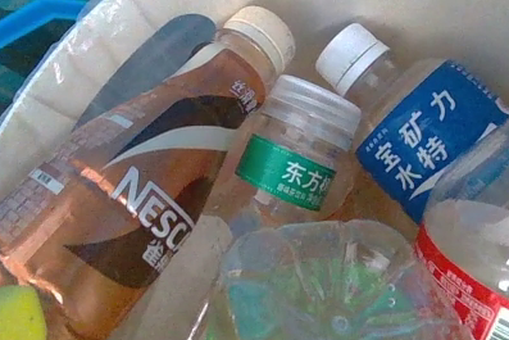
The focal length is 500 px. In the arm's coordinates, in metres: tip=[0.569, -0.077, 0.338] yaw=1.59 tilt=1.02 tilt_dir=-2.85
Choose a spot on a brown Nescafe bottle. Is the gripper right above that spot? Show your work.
Brown Nescafe bottle: at (116, 208)
Where the gripper would land: (362, 335)
Gap right in the picture: about -0.069 m
Gap up in the picture: about 0.037 m
Picture right, in the arm's axes = (cos(yaw), sin(yaw)) = (cos(1.59), sin(1.59)) = (-0.019, 1.000)
Picture up, in the arm's axes = (-sin(yaw), cos(yaw)) = (-1.000, -0.019)
Move = gap right * picture right + gap up * picture up = -0.069 * (-0.019, 1.000) + 0.037 * (-1.000, -0.019) = (-0.036, -0.070) m
Goal = tip + move = (0.569, -0.077) + (-0.036, -0.070) = (0.533, -0.147) m
Length of the move = sqrt((-0.036)^2 + (-0.070)^2) = 0.079 m
Lined up (within 0.02 m)? 0.079 >= 0.02, so no
